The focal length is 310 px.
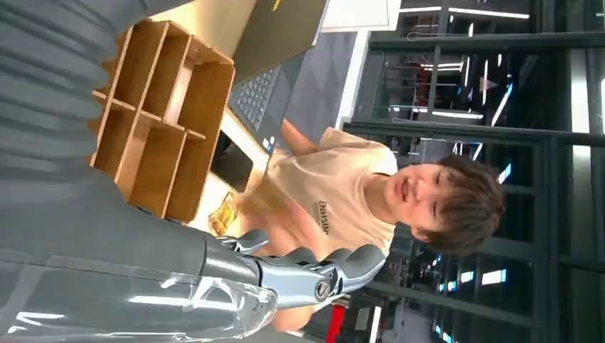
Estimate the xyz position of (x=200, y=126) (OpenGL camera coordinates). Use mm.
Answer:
(-123, 56, -368)

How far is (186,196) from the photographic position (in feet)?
1.137

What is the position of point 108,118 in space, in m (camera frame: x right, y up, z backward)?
(-0.198, 0.056, -0.311)

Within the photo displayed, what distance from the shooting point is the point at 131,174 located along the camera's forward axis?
35.8 cm

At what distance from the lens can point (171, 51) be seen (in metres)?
0.335

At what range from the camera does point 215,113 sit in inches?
14.29

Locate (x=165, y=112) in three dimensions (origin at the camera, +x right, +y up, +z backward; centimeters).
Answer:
(-14.5, 6.4, -32.2)

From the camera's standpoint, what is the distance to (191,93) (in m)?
0.384

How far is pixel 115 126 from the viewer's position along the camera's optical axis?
308mm

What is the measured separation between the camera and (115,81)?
284mm

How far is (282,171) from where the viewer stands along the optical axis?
3.368 ft

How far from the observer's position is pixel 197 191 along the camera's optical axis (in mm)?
346
